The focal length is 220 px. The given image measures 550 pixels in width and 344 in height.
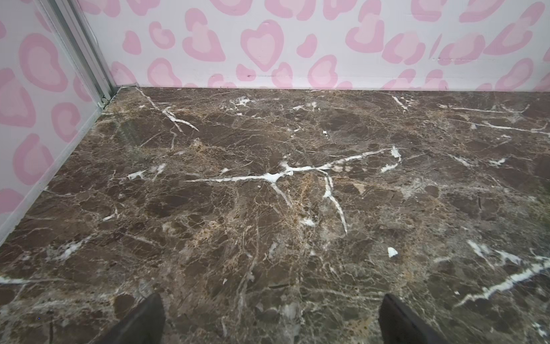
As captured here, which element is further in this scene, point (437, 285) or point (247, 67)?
point (247, 67)

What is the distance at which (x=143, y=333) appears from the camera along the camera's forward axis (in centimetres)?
7.7

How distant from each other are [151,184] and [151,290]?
11.3cm

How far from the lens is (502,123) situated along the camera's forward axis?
0.36 meters

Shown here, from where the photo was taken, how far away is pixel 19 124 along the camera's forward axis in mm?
281

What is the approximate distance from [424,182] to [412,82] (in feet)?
0.87

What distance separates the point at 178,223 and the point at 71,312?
100mm

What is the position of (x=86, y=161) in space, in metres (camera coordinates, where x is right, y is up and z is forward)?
(-0.235, 0.012, 0.271)

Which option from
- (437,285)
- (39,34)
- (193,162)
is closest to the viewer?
(437,285)

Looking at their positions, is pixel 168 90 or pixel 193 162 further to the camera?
pixel 168 90

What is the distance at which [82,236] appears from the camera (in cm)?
20.9

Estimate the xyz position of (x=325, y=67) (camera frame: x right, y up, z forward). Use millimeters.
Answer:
(94, 181, 423)

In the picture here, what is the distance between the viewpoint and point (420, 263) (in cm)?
20.9

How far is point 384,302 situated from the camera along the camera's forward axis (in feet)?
0.30

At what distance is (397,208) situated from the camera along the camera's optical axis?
0.25 metres

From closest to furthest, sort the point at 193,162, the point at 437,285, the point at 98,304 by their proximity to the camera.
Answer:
the point at 98,304, the point at 437,285, the point at 193,162

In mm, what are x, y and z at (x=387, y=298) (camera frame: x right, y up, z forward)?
(45, -47, 90)

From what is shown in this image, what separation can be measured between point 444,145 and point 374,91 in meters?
0.15

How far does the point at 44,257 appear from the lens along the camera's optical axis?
19.4cm

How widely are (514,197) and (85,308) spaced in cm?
44.6

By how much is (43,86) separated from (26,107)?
0.04 m

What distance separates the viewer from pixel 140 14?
13.81 inches
